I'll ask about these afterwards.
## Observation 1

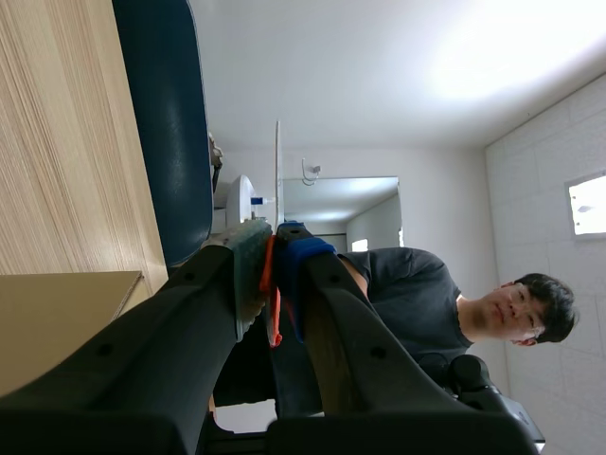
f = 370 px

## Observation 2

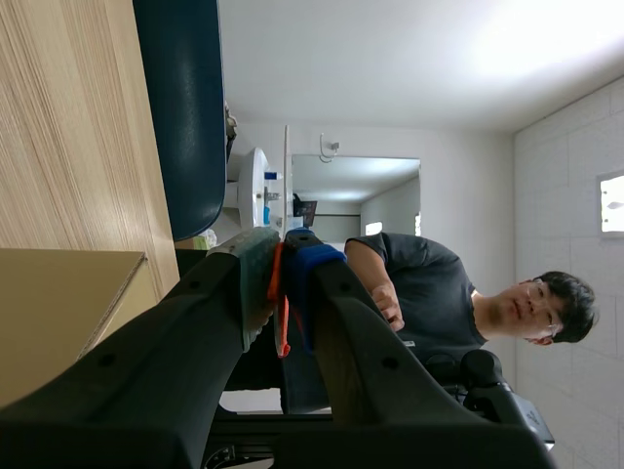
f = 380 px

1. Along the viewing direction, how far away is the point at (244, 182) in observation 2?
Approximately 236 centimetres.
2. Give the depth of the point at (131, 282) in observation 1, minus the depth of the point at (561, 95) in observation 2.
-195 centimetres.
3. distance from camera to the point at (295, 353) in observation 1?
Approximately 107 centimetres.
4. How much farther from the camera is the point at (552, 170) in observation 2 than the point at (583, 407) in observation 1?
36 centimetres.
